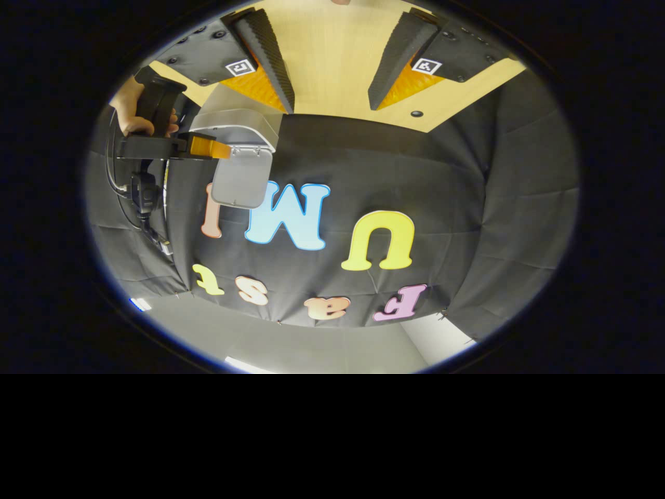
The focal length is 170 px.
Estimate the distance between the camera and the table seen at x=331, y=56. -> ~34.3cm
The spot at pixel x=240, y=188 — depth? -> ~47.4cm
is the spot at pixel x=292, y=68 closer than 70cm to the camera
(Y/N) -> Y
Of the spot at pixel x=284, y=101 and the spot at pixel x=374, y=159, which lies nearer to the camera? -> the spot at pixel x=284, y=101
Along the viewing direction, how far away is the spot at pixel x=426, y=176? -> ~71.3cm
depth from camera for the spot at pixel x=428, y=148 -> ~73.9cm
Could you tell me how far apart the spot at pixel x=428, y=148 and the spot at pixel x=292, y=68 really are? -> ~73.5cm
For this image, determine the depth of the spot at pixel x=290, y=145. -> ~73.3cm
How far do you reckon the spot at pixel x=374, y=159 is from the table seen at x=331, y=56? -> ~51.8cm
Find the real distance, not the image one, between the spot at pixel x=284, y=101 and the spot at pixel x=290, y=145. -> ~64.9cm
